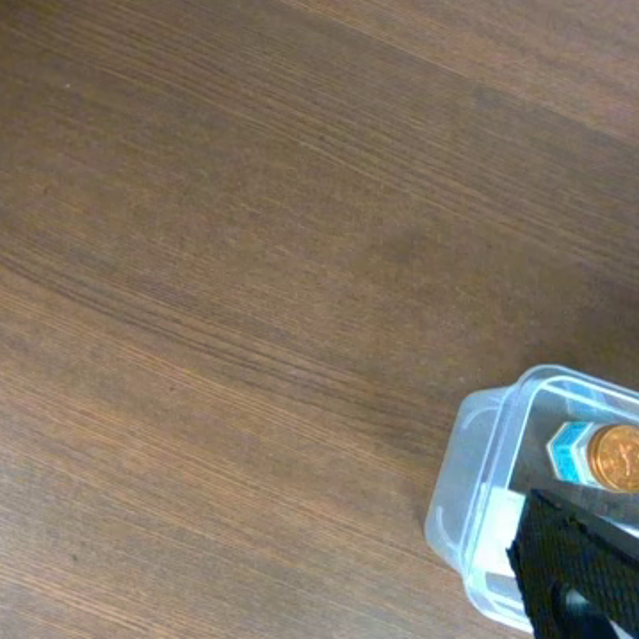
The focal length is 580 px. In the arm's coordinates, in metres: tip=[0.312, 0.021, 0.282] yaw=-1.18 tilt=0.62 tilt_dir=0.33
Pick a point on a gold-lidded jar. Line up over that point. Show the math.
Gold-lidded jar: pixel (622, 445)
Going straight down, the gripper lands at: (220, 440)
Gap right in the image ≈ 0.238 m
Gap up in the image ≈ 0.002 m
Image right, in the arm's axes = (cos(yaw), sin(yaw)) = (cos(-1.18), sin(-1.18)) = (0.381, -0.925)
Image up, in the arm's axes = (-sin(yaw), cos(yaw)) = (0.925, 0.381)
Move = gap right × image right + gap up × image up = 0.238 × (0.381, -0.925) + 0.002 × (0.925, 0.381) = (0.093, -0.219) m
New position = tip + move = (0.312, 0.021) + (0.093, -0.219) = (0.405, -0.198) m
Length of the move = √(0.093² + (-0.219)²) = 0.238 m
Lined up already (within 0.02 m)? 0.238 ≥ 0.02, so no
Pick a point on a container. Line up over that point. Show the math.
Container: pixel (511, 422)
Going straight down, the gripper lands at: (220, 440)
Gap right in the image ≈ 0.150 m
Gap up in the image ≈ 0.015 m
Image right, in the arm's axes = (cos(yaw), sin(yaw)) = (cos(-1.18), sin(-1.18)) = (0.381, -0.925)
Image up, in the arm's axes = (-sin(yaw), cos(yaw)) = (0.925, 0.381)
Move = gap right × image right + gap up × image up = 0.150 × (0.381, -0.925) + 0.015 × (0.925, 0.381) = (0.071, -0.133) m
New position = tip + move = (0.312, 0.021) + (0.071, -0.133) = (0.383, -0.112) m
Length of the move = √(0.071² + (-0.133)²) = 0.151 m
Lined up already (within 0.02 m)? 0.151 ≥ 0.02, so no
